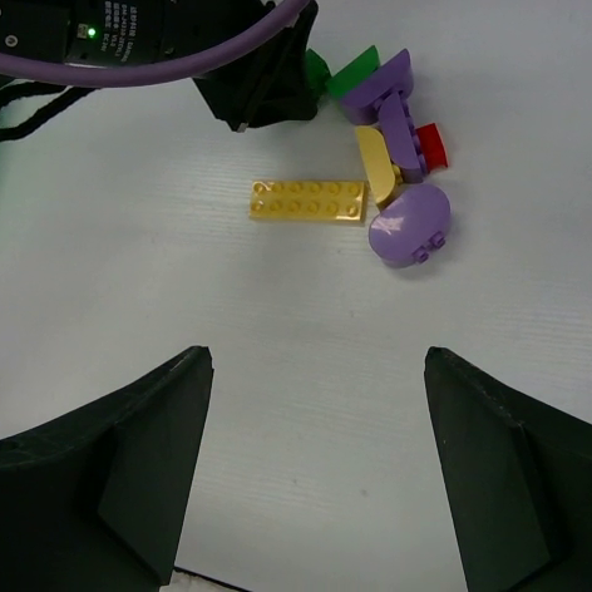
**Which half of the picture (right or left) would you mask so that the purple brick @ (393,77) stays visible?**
Left.

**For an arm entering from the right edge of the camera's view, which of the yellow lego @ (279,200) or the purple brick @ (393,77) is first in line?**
The purple brick.

